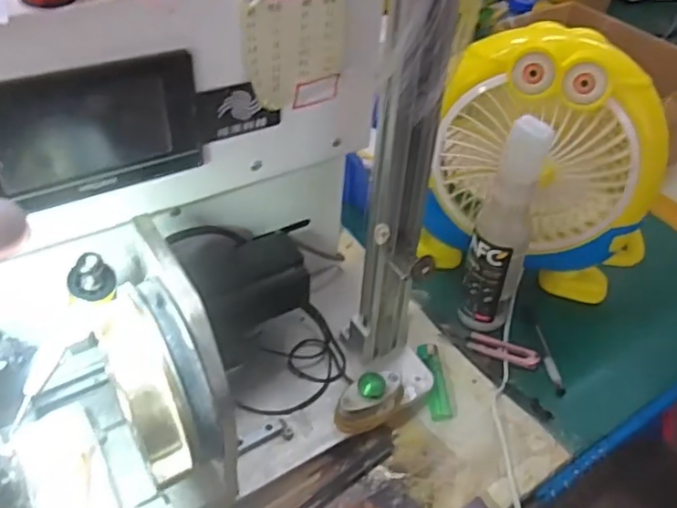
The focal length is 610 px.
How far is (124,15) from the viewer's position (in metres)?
0.339

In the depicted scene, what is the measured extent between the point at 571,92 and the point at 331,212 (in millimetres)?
246

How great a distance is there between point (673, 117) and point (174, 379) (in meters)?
0.701

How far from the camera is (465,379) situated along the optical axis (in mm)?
564

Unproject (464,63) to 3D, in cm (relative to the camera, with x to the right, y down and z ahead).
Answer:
(11.8, -17.8, 55.0)

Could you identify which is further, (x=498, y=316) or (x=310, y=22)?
(x=498, y=316)

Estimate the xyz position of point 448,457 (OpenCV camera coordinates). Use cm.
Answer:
(9.2, 16.7, 50.9)

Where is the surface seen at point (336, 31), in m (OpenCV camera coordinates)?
(-0.001, -0.154, 0.412)

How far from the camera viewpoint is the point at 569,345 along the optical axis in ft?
1.980

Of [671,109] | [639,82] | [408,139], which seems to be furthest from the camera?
[671,109]

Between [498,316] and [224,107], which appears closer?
[224,107]

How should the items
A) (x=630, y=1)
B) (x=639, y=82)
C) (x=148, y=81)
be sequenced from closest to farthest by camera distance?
(x=148, y=81)
(x=639, y=82)
(x=630, y=1)

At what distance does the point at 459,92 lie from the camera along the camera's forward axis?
55.9 centimetres

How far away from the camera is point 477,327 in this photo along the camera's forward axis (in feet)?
2.000

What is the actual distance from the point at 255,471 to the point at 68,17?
0.341 meters

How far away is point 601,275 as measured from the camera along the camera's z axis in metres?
0.641

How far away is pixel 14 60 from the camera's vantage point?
318 mm

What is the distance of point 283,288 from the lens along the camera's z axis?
0.509m

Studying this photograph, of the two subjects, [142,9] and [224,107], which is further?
[224,107]

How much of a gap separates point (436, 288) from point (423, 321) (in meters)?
0.062

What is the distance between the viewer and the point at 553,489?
48.2 cm

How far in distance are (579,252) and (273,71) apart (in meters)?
0.367

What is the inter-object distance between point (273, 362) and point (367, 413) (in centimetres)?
10.2
